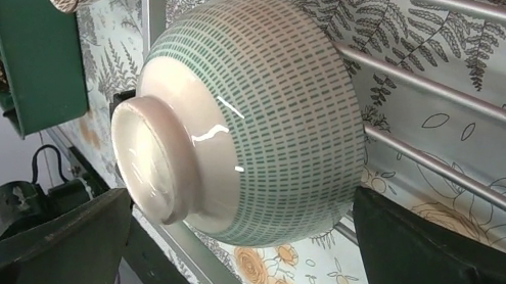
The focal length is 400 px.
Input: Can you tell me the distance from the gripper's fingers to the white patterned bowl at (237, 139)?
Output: 31 millimeters
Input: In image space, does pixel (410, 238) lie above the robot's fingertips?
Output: no
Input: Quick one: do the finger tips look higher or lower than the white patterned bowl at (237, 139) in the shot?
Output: lower
